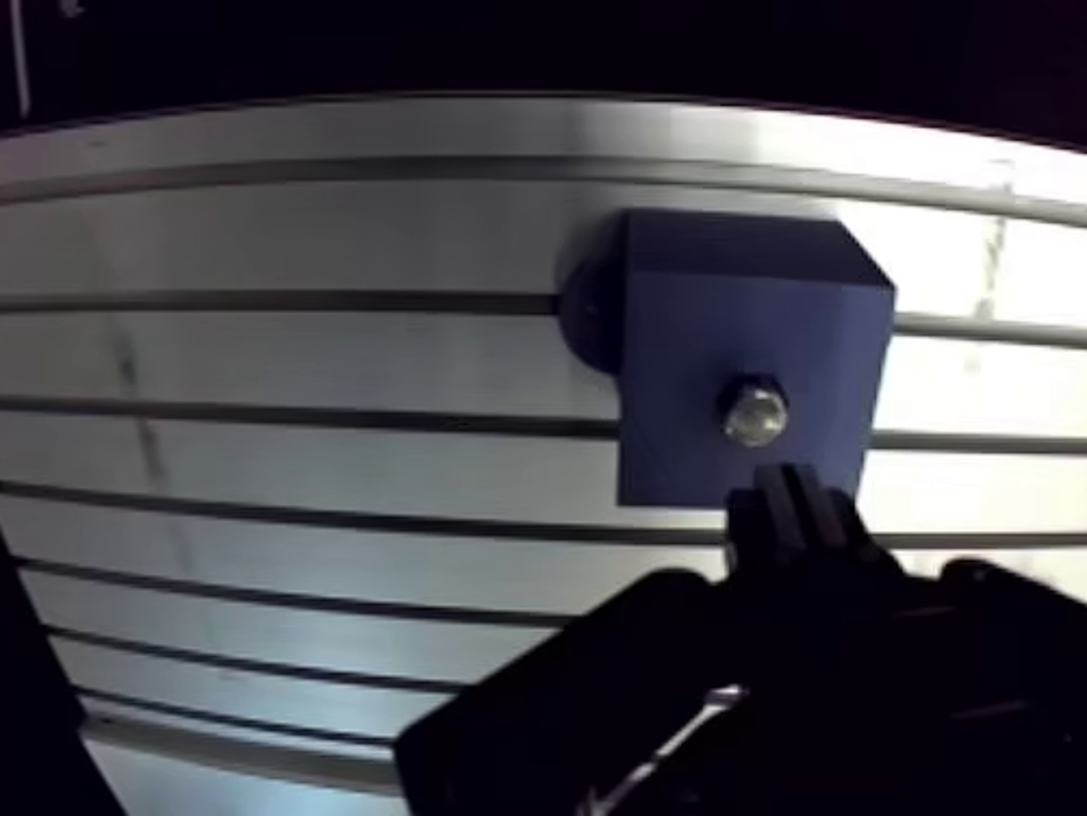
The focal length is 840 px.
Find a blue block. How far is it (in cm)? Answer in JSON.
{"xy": [756, 294], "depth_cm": 22.0}
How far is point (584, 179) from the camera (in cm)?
27.6
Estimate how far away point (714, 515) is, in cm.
34.0
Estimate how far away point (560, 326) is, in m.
0.29
